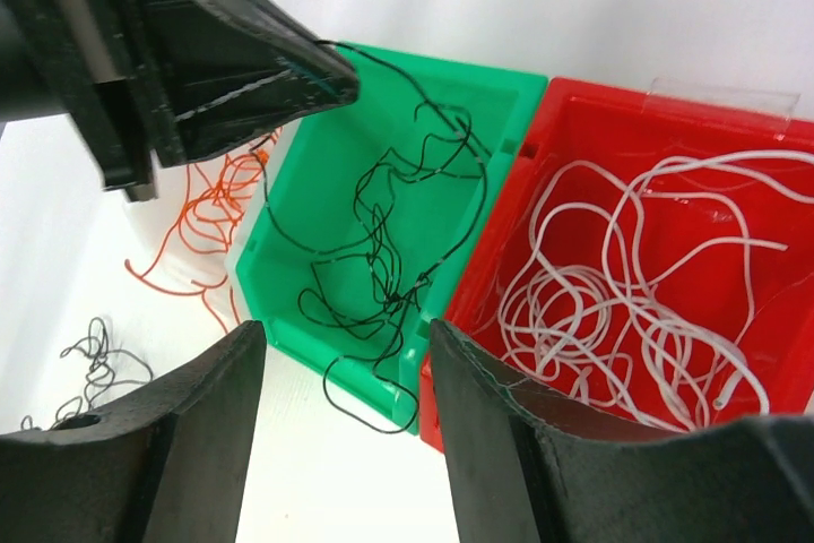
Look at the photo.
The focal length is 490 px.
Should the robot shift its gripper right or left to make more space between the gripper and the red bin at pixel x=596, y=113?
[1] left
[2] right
[1] left
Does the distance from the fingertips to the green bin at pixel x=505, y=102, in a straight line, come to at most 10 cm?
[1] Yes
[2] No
[2] No
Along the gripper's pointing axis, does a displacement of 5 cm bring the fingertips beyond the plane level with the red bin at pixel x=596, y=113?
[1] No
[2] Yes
[1] No
